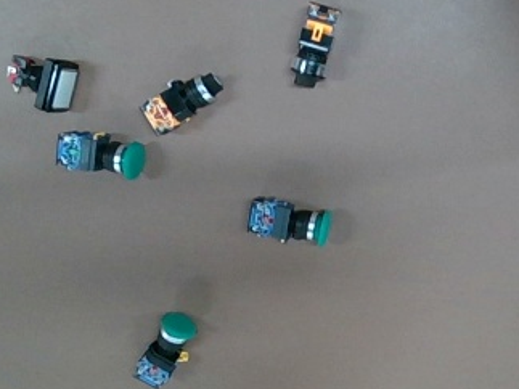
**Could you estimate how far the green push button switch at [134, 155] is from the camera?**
601mm

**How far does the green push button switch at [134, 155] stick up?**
32mm

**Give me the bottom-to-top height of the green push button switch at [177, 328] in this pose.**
31mm

